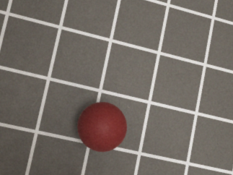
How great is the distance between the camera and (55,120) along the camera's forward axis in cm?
32.0

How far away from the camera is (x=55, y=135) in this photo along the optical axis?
0.32 metres

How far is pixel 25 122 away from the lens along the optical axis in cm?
31.3

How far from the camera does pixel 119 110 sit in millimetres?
302

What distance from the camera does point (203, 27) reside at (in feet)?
1.20

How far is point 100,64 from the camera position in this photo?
0.34 meters
